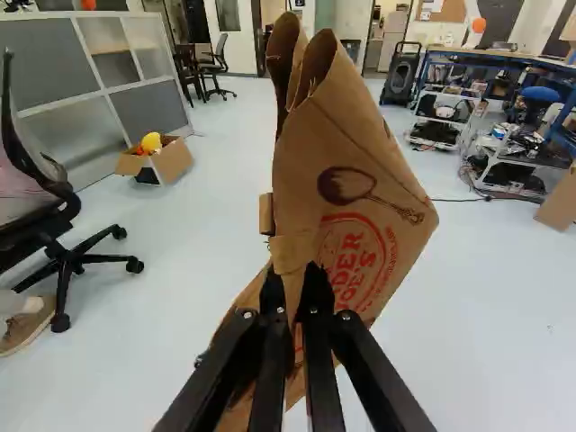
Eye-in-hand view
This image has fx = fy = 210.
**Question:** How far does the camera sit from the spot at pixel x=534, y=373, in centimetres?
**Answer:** About 83.5 centimetres

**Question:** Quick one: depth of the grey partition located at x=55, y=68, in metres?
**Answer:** About 1.395 metres

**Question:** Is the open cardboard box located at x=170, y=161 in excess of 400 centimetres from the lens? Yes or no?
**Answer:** No

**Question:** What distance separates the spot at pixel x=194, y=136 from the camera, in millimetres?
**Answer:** About 2896 millimetres

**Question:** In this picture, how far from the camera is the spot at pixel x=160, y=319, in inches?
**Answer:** About 39.9 inches

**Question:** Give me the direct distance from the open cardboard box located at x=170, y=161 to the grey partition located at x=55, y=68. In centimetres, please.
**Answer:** About 90.3 centimetres

